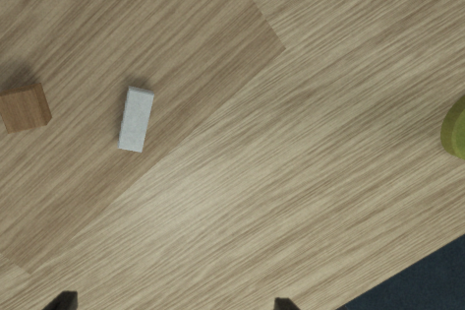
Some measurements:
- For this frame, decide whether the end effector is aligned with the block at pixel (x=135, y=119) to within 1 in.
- No
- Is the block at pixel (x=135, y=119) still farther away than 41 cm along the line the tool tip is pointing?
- No
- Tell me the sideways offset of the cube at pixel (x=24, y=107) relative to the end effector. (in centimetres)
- 15.0 cm left
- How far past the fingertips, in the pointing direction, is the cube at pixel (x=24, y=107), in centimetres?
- Around 24.2 cm
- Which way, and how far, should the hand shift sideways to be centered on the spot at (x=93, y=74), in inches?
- 3.6 in left
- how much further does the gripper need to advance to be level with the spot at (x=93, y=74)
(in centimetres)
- Around 28.7 cm
